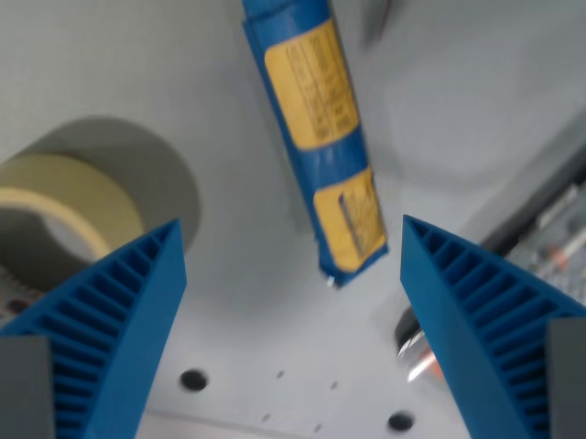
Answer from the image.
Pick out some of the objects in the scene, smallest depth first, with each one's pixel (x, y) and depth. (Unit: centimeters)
- blue battery pack: [297, 49], 24.5 cm
- masking tape roll: [72, 192], 26.5 cm

